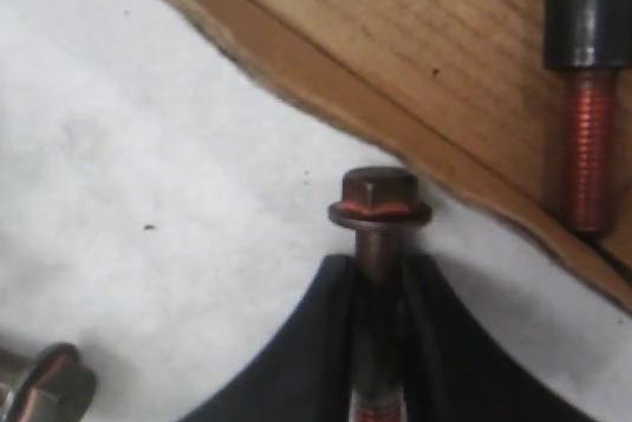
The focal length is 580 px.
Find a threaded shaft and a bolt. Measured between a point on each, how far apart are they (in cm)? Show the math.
Threaded shaft: pixel (592, 89), depth ≈ 10.8 cm
Bolt: pixel (49, 388), depth ≈ 11.3 cm
Gap in the image plane ≈ 11.9 cm
Depth gap = 11.3 - 10.8 = 0.5 cm
Distance = sqrt(gap in the image plane^2 + depth gap^2) = sqrt(11.9^2 + 0.5^2) = 11.9 cm
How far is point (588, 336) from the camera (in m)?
0.12
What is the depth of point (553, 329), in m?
0.12
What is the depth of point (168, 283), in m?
0.12
